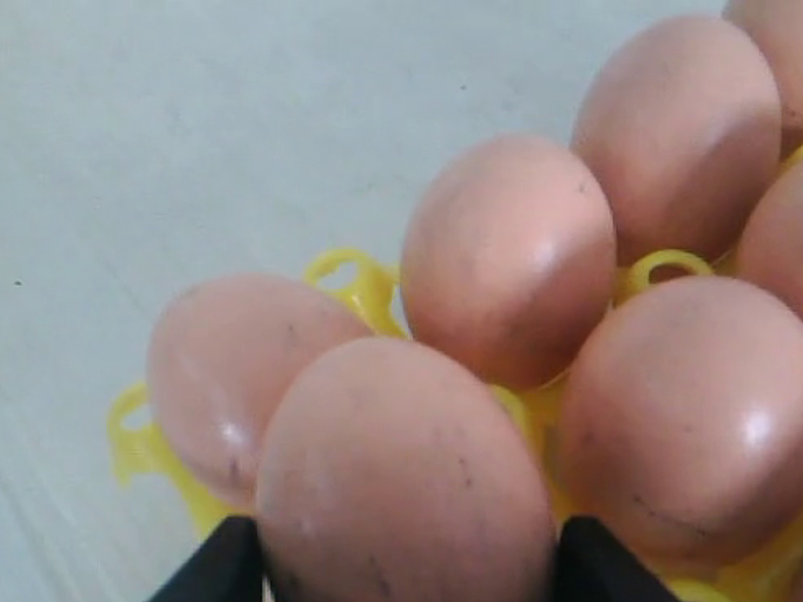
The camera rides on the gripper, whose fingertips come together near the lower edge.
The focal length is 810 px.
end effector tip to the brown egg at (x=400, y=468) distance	2.8 centimetres.
